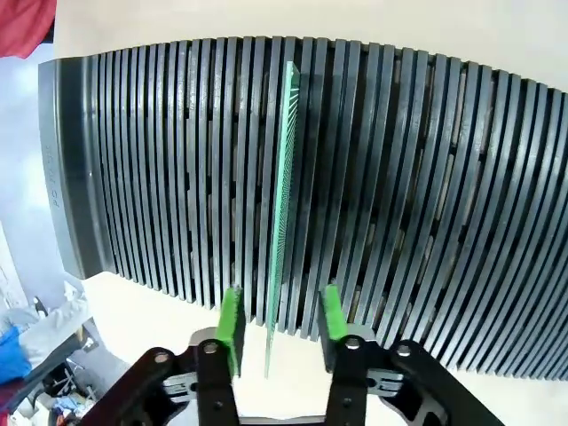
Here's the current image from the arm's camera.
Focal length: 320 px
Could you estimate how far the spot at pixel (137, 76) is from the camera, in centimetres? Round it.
18 centimetres, roughly.
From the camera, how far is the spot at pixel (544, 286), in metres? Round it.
0.14 metres from the camera.
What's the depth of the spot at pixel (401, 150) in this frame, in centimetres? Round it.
Roughly 15 centimetres.
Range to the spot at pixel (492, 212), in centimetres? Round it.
Depth: 14 centimetres.
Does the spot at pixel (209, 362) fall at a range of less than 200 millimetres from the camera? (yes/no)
yes
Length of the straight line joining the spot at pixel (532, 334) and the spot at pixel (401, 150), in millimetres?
About 147 millimetres.
